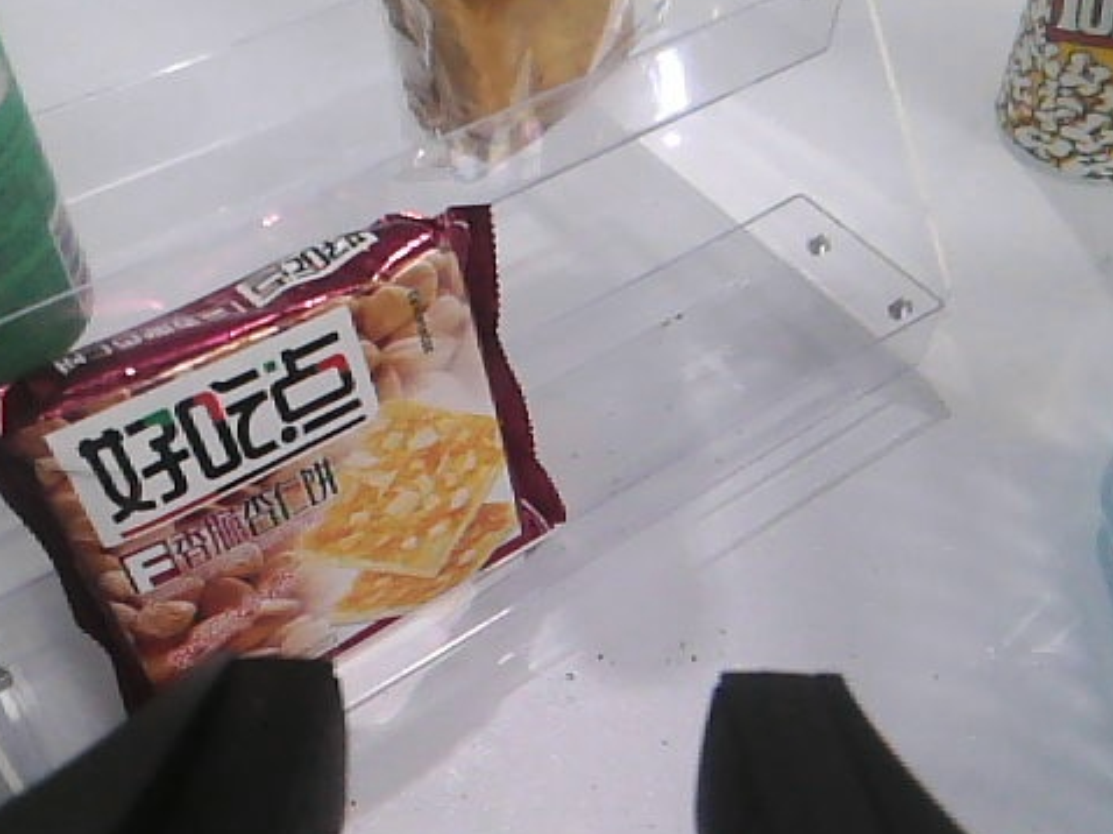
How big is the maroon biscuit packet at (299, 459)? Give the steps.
Actual span ≈ 13.6 cm
Opposite edges: (57, 568), (508, 367)
Span in the image = sqrt((508 - 57)^2 + (568 - 367)^2) = 494 px
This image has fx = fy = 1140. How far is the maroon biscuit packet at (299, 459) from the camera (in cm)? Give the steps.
Distance = focal length * actual span / span in the image = 1140 * 13.6 / 494 = 31.4 cm
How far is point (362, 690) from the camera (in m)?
0.366
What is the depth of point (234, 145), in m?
0.536
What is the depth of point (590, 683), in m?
0.368
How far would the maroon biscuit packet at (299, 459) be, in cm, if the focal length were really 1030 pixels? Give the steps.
Distance = focal length * actual span / span in the image = 1030 * 13.6 / 494 = 28.4 cm
